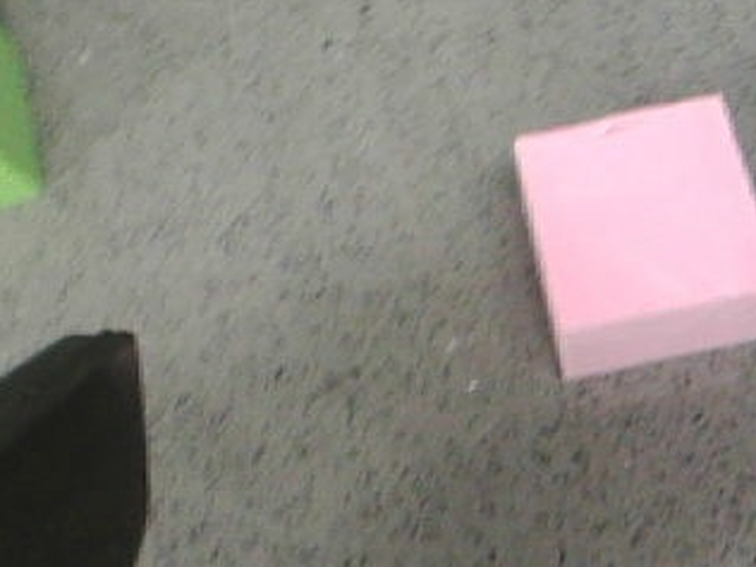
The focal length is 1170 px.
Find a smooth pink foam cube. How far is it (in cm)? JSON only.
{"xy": [654, 245], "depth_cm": 31.8}
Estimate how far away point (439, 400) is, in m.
0.364
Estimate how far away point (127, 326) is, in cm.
38.0
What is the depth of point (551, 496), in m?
0.350
